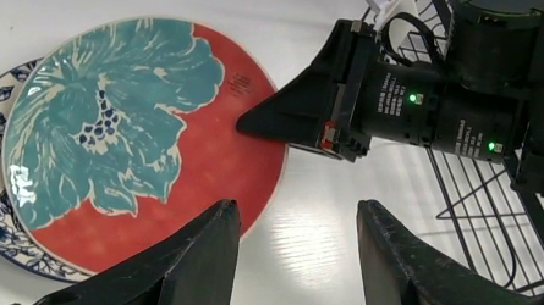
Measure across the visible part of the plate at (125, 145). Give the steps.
Actual span ≈ 18.6 cm
Opposite edges: (4, 173), (249, 109)
Span in the image = √((249 − 4)² + (173 − 109)²) = 253 px
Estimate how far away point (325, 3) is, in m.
0.663
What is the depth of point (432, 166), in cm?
58.4
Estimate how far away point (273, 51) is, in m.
0.564
